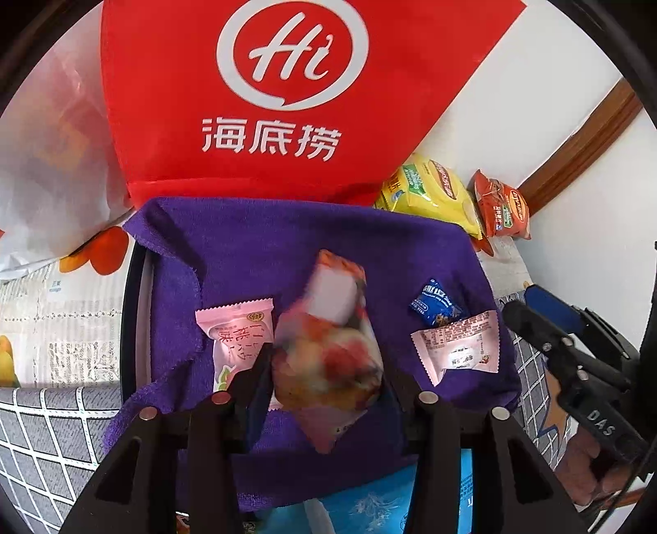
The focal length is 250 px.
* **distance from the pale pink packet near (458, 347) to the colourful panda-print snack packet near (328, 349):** 14.7 cm.
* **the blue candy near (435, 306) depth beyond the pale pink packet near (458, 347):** 3.5 cm.
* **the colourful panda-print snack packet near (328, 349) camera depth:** 9.3 cm.
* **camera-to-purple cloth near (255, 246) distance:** 20.0 cm.
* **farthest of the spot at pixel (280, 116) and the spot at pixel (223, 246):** The spot at pixel (223, 246).
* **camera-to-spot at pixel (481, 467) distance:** 5.2 cm.
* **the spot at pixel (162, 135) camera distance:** 11.8 cm.
